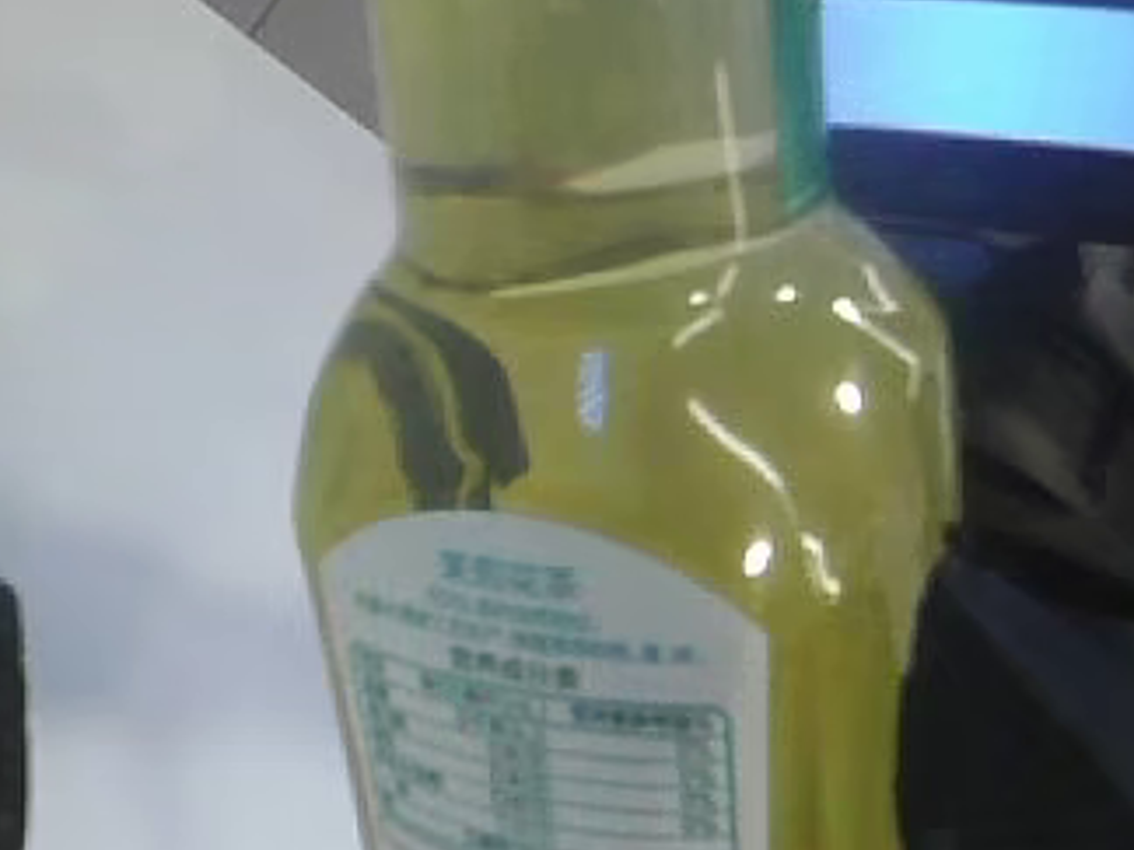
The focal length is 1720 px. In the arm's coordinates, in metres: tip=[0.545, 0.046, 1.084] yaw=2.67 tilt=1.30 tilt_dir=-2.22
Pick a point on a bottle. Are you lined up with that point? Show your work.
Bottle: at (631, 508)
Going straight down, the gripper lands: below the picture
Offset right in the picture ≈ 0.006 m
Offset up in the picture ≈ 0.011 m
Picture right, in the arm's axes = (cos(yaw), sin(yaw)) = (cos(2.67), sin(2.67)) = (-0.891, 0.454)
Picture up, in the arm's axes = (-sin(yaw), cos(yaw)) = (-0.454, -0.891)
Move = offset right * picture right + offset up * picture up = 0.006 * (-0.891, 0.454) + 0.011 * (-0.454, -0.891) = (-0.010, -0.007) m
New position = tip + move = (0.545, 0.046) + (-0.010, -0.007) = (0.535, 0.039) m
Distance to move = sqrt((-0.010)^2 + (-0.007)^2) = 0.012 m
Lined up (within 0.02 m)? 0.012 < 0.02, so yes
